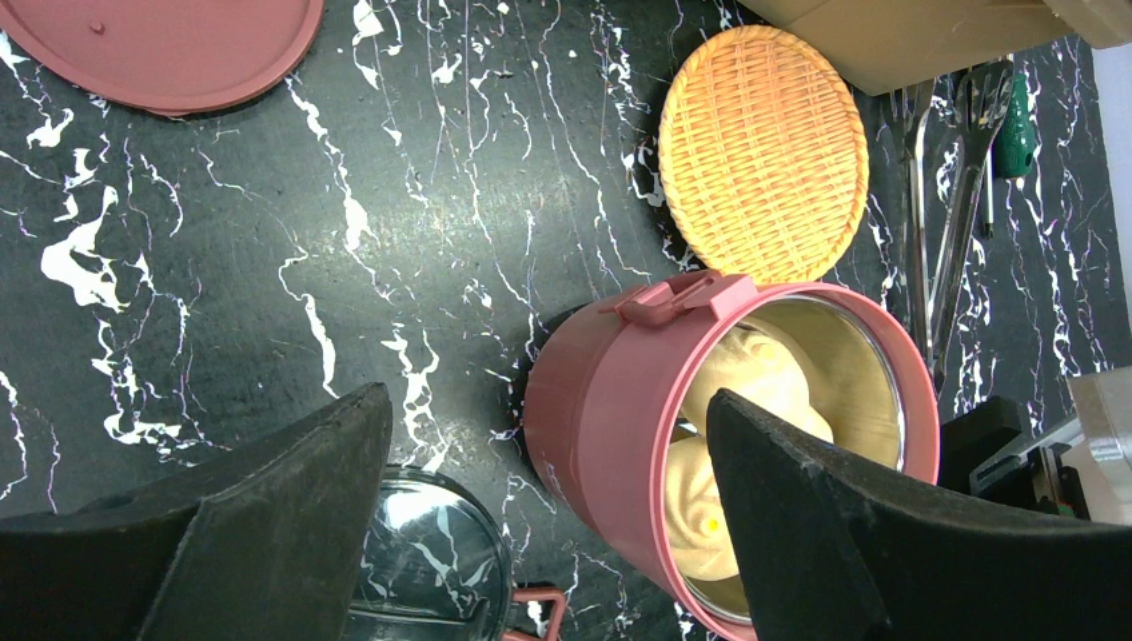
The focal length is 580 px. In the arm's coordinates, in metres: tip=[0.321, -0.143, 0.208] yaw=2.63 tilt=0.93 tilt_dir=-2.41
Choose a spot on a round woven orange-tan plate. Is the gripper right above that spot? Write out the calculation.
Round woven orange-tan plate: pixel (764, 147)
Going straight down, the gripper lands at: (417, 353)
Gap right in the picture ≈ 0.237 m
Gap up in the picture ≈ 0.140 m
Picture right, in the arm's axes = (cos(yaw), sin(yaw)) = (cos(2.63), sin(2.63)) = (-0.872, 0.490)
Picture up, in the arm's axes = (-sin(yaw), cos(yaw)) = (-0.490, -0.872)
Move = gap right × picture right + gap up × picture up = 0.237 × (-0.872, 0.490) + 0.140 × (-0.490, -0.872) = (-0.275, -0.006) m
Goal = tip + move = (0.321, -0.143) + (-0.275, -0.006) = (0.046, -0.149) m
Length of the move = √((-0.275)² + (-0.006)²) = 0.275 m
Lined up (within 0.02 m)? 0.275 ≥ 0.02, so no
